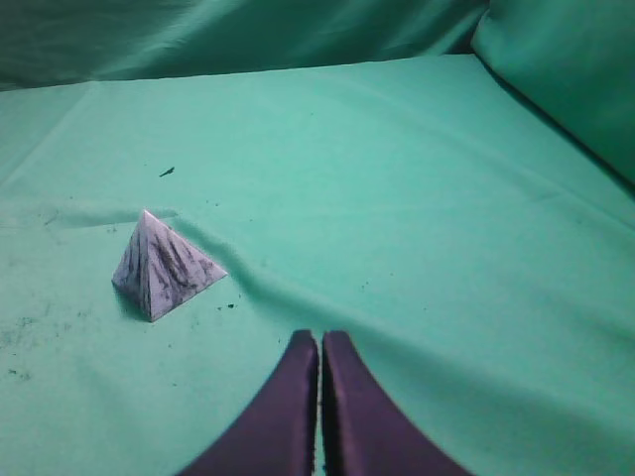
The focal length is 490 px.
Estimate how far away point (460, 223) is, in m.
0.365
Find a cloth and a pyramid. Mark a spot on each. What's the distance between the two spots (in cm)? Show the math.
Cloth: at (299, 298), depth ~ 31.9 cm
Pyramid: at (164, 266), depth ~ 31.8 cm
Gap across the image ~ 9.0 cm
Depth gap = 31.9 - 31.8 = 0.1 cm
Straight-line distance = sqrt(gap across the image**2 + depth gap**2) = sqrt(9.0**2 + 0.1**2) = 9.0 cm
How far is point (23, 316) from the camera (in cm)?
32.7
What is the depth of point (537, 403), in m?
0.245
